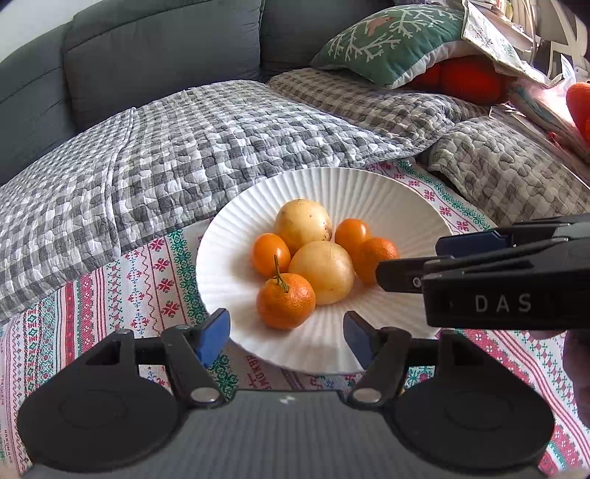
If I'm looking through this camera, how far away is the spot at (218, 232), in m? 0.237
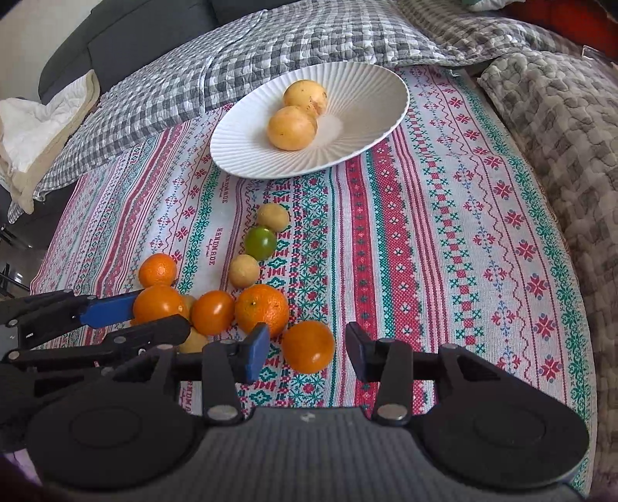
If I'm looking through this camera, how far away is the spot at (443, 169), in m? 0.211
